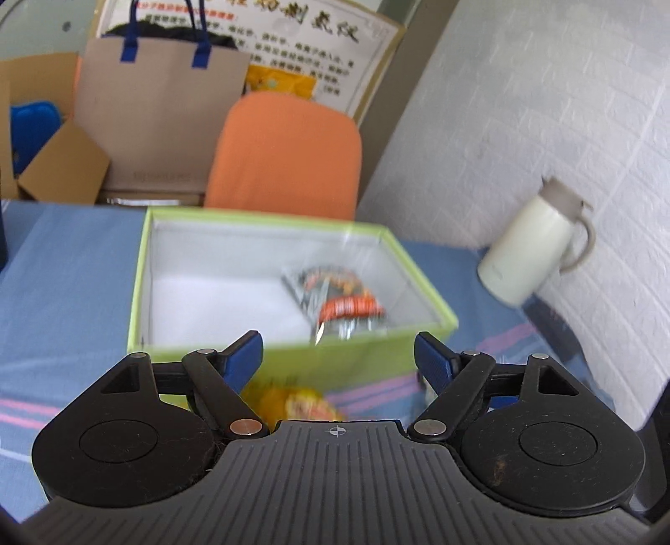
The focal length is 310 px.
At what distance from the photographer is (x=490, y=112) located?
0.712 meters

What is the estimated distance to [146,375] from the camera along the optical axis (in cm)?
7.4

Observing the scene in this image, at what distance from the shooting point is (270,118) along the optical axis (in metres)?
0.618

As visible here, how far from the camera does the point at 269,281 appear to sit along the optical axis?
0.369m

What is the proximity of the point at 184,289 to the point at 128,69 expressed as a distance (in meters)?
0.569

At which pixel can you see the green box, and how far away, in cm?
(176, 235), 27.8 cm

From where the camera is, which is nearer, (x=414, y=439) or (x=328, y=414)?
(x=414, y=439)

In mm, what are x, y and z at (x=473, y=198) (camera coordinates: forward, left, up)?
(777, -355, 177)

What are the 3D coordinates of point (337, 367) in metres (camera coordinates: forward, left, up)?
(0.249, 0.003, -0.086)

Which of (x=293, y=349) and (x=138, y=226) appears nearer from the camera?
(x=293, y=349)

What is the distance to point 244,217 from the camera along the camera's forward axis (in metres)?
0.300

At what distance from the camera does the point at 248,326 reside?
12.12 inches

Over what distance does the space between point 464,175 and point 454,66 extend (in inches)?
15.30

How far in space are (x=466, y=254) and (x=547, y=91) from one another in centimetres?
47.1

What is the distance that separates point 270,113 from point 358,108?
50.0 cm

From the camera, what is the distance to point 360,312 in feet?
1.030

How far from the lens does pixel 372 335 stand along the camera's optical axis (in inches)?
9.33

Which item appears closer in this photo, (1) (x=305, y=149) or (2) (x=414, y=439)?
(2) (x=414, y=439)
